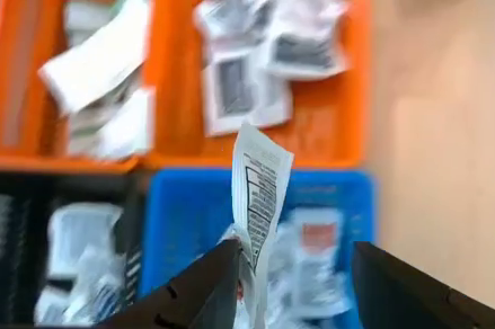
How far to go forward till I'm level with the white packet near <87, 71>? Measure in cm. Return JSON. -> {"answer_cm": 16.4}
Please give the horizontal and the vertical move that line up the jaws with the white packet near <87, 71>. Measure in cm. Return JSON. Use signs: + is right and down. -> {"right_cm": -13.0, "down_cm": -5.0}
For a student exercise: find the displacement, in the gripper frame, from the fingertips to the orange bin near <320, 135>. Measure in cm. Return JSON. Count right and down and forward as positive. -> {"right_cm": 2.6, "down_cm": -1.2, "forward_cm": 13.2}
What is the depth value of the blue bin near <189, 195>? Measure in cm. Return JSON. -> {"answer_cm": 20.8}
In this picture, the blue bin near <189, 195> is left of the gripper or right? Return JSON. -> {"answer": "left"}
